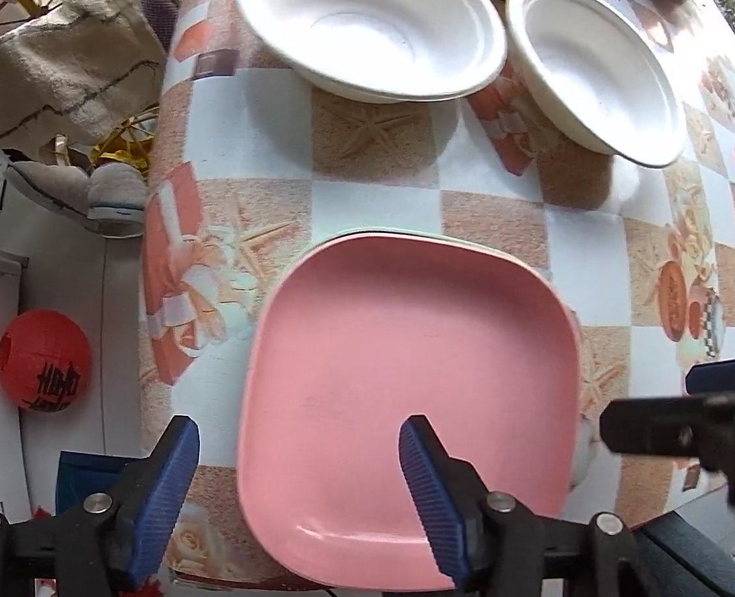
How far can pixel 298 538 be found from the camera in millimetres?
143

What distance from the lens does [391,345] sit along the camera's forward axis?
0.17 m

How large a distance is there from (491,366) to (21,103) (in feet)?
1.40

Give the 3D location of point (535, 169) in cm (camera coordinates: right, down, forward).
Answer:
(9.4, -7.0, 19.7)

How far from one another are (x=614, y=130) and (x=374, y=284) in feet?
0.66

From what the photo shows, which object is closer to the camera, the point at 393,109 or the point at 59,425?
the point at 393,109

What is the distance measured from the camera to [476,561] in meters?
0.06

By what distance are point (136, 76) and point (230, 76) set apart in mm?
234

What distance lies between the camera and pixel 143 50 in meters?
0.28

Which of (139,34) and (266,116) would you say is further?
(139,34)

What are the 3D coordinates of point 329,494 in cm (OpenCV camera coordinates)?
(-1.4, 8.3, 15.5)

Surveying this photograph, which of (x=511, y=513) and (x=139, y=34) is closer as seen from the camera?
(x=511, y=513)

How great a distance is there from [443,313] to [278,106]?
12.3 cm

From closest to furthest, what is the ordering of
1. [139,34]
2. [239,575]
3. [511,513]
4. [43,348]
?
[511,513]
[239,575]
[139,34]
[43,348]

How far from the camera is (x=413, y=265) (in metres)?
0.16

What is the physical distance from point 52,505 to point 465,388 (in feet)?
3.08

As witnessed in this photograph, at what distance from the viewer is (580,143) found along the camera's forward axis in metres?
0.19

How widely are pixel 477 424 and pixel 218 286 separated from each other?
0.422 feet

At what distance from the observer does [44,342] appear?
1.715 feet

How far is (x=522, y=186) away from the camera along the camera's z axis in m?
0.19

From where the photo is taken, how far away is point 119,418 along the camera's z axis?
634mm

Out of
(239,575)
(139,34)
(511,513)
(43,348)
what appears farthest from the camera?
(43,348)

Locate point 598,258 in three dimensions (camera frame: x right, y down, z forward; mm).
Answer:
(133, -24, 200)
